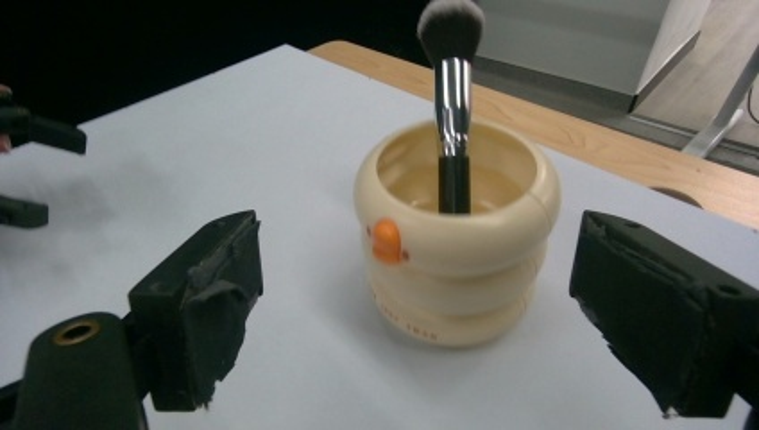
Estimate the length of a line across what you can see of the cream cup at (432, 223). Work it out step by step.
Real size ≈ 9.8 cm
Opposite edges: (355, 199), (543, 259)
Size in pixels = √((543 − 355)² + (259 − 199)²) = 197 px
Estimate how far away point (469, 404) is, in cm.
20.4
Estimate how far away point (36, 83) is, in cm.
79.5
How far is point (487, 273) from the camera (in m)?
0.177
